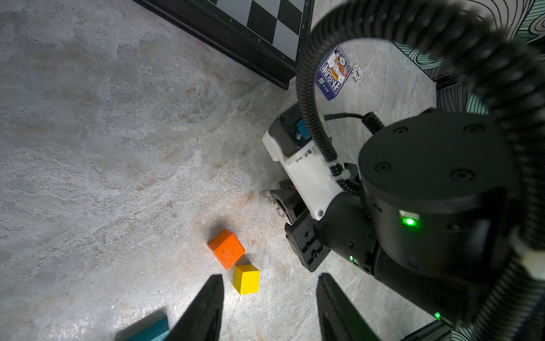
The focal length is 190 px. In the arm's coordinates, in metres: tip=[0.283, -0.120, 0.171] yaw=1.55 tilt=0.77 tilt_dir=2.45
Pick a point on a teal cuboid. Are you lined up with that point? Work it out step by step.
Teal cuboid: at (150, 330)
Spot straight below the gripper: (201, 231)
Offset right in the image ≈ -0.049 m
Offset up in the image ≈ -0.090 m
Image right, in the arm's axes = (cos(yaw), sin(yaw)) = (cos(1.55), sin(1.55)) = (0.021, 1.000)
Image up, in the arm's axes = (-sin(yaw), cos(yaw)) = (-1.000, 0.021)
Move = offset right × image right + offset up × image up = -0.049 × (0.021, 1.000) + (-0.090) × (-1.000, 0.021) = (0.089, -0.051) m
Target = tip + move = (0.283, -0.120) + (0.089, -0.051) = (0.372, -0.171) m
Distance to move = √(0.089² + (-0.051)²) = 0.103 m
Lined up (within 0.02 m)? 0.103 ≥ 0.02, so no
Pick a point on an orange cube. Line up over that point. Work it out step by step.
Orange cube: at (226, 249)
Spot straight below the gripper: (201, 231)
Offset right in the image ≈ 0.023 m
Offset up in the image ≈ -0.018 m
Image right, in the arm's axes = (cos(yaw), sin(yaw)) = (cos(1.55), sin(1.55)) = (0.021, 1.000)
Image up, in the arm's axes = (-sin(yaw), cos(yaw)) = (-1.000, 0.021)
Move = offset right × image right + offset up × image up = 0.023 × (0.021, 1.000) + (-0.018) × (-1.000, 0.021) = (0.018, 0.023) m
Target = tip + move = (0.283, -0.120) + (0.018, 0.023) = (0.301, -0.097) m
Distance to move = √(0.018² + 0.023²) = 0.029 m
Lined up before the move (within 0.02 m)? 0.029 ≥ 0.02, so no
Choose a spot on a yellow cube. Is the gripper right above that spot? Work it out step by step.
Yellow cube: at (246, 278)
Spot straight below the gripper: (201, 231)
Offset right in the image ≈ 0.051 m
Offset up in the image ≈ -0.055 m
Image right, in the arm's axes = (cos(yaw), sin(yaw)) = (cos(1.55), sin(1.55)) = (0.021, 1.000)
Image up, in the arm's axes = (-sin(yaw), cos(yaw)) = (-1.000, 0.021)
Move = offset right × image right + offset up × image up = 0.051 × (0.021, 1.000) + (-0.055) × (-1.000, 0.021) = (0.056, 0.050) m
Target = tip + move = (0.283, -0.120) + (0.056, 0.050) = (0.339, -0.070) m
Distance to move = √(0.056² + 0.050²) = 0.075 m
Lined up (within 0.02 m)? 0.075 ≥ 0.02, so no
